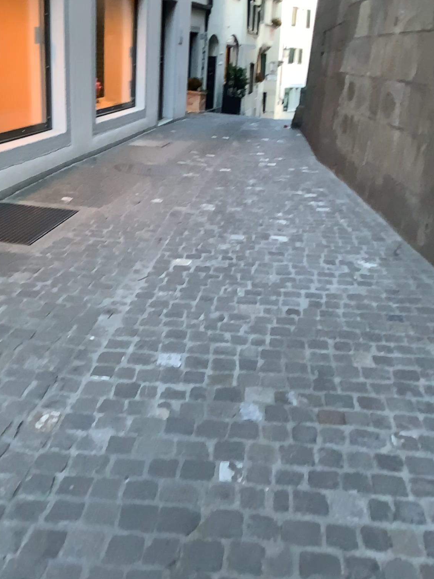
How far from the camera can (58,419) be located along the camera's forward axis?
2.06 metres

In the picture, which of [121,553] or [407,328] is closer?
[121,553]

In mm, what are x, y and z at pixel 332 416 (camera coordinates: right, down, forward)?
(395, 432, 2117)

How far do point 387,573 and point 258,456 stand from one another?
0.51 m

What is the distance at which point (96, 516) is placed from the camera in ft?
5.47

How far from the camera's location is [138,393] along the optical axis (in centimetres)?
223

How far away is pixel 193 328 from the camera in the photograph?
2.73 meters

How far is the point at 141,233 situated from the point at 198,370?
5.77 feet

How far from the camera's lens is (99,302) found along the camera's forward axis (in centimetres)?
294

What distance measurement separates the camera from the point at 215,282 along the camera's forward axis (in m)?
3.21

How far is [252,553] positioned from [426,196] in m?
2.96

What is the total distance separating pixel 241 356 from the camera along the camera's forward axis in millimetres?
2497

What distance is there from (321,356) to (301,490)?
82cm

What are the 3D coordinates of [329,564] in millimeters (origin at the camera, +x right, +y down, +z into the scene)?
(275, 671, 1537)

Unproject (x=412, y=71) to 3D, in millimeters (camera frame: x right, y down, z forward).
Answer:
(1405, -1565, 4310)

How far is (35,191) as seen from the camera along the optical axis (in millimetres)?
4871

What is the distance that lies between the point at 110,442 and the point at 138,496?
27 cm

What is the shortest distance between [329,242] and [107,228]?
4.83 ft

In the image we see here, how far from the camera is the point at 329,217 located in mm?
4508
